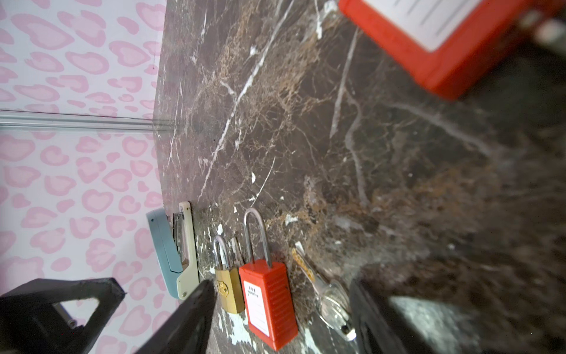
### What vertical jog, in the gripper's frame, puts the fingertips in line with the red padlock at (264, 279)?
2.6 centimeters down

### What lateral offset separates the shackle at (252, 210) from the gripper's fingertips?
2.0 centimeters left

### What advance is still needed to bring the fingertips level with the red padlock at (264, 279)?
approx. 2.6 centimeters

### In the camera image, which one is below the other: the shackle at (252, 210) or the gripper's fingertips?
the gripper's fingertips

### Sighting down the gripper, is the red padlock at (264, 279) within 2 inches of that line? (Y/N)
Y

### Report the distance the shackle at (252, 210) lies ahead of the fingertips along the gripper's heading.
approx. 6.4 centimeters

